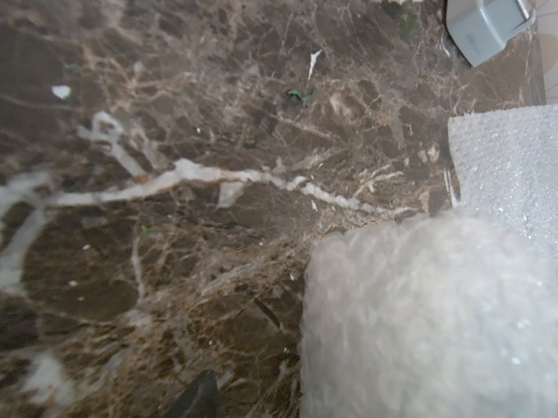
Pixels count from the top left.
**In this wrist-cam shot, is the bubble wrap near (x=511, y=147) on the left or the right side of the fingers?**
right

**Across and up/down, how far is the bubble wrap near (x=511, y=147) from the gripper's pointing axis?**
20.3 cm right, 4.1 cm up

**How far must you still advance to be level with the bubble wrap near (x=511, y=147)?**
20.7 cm

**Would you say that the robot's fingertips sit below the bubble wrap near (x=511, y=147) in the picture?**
yes

